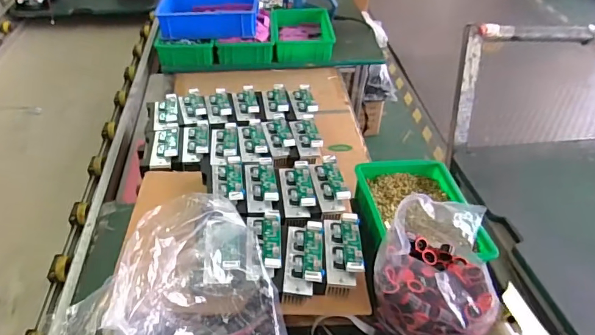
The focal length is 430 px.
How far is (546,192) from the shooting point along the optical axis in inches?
48.50

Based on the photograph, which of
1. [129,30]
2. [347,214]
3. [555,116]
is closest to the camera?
[347,214]

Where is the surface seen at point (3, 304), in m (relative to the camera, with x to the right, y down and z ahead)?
(-0.551, 0.257, 0.744)

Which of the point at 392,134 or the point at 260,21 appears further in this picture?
the point at 392,134

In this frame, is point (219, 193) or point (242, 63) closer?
point (219, 193)

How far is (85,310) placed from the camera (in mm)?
540

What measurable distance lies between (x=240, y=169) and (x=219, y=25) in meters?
0.625

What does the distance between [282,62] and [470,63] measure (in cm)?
51.3

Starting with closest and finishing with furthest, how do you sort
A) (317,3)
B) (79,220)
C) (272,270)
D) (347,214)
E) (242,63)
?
(272,270)
(347,214)
(79,220)
(242,63)
(317,3)

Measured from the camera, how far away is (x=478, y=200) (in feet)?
3.764

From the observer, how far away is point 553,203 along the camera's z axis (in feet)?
4.006

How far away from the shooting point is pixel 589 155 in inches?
48.60

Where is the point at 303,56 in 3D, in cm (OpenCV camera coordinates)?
(1.1, -33.2, 130.3)

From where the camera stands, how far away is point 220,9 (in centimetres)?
130.1

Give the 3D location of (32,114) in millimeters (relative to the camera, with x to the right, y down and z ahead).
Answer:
(-775, -156, 1167)

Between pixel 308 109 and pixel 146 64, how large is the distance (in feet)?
1.926

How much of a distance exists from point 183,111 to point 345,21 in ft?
2.530

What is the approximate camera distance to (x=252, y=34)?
1256 millimetres

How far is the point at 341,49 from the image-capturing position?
4.816 feet

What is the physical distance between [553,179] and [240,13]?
957 millimetres

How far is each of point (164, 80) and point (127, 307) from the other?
36.69 inches

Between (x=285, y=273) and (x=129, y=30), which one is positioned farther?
(x=129, y=30)

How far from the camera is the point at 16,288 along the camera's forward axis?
2.538 feet
